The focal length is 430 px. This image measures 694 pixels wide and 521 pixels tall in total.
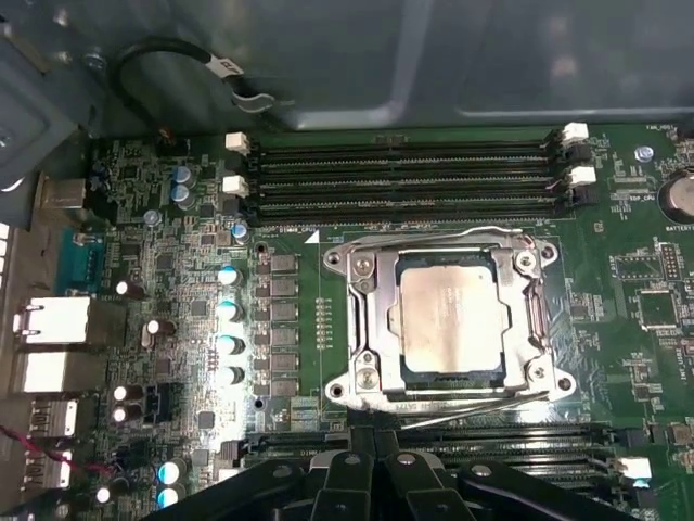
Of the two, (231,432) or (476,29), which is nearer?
(476,29)

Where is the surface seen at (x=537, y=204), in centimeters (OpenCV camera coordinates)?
(8.7, -2.8, 19.4)

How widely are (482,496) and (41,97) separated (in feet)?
0.572

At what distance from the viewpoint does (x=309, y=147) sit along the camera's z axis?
0.200 meters

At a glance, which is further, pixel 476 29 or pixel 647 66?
pixel 647 66

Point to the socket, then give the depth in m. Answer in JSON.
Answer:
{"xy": [450, 317], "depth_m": 0.178}

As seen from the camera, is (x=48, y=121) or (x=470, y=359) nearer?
(x=48, y=121)

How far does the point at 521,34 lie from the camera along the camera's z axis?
0.151 meters

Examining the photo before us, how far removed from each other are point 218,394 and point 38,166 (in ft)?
0.385

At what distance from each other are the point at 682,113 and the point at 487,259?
0.394 ft

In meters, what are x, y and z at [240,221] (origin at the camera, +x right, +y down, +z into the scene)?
(-0.047, -0.020, 0.194)

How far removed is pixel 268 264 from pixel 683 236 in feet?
0.620

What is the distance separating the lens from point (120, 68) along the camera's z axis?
0.151 metres

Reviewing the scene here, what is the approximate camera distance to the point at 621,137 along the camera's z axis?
20.5cm

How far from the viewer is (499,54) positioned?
16.2 centimetres

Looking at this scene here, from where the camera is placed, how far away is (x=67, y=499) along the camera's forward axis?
16.1 centimetres

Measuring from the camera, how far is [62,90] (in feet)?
0.476

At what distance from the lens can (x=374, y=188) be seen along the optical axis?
7.68 inches
